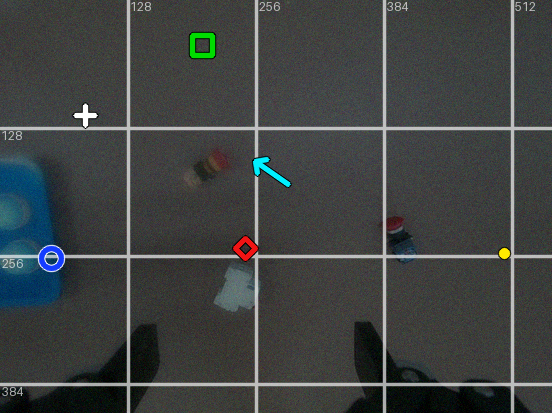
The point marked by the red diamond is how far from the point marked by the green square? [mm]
355 mm.
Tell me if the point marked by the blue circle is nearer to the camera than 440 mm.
Nope.
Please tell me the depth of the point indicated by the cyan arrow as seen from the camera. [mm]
582 mm.
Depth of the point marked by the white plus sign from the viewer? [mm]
571 mm.
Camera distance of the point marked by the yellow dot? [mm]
605 mm.
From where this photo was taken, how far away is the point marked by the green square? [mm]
551 mm.
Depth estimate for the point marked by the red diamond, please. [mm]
607 mm.
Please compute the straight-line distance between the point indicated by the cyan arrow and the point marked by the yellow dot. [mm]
483 mm.
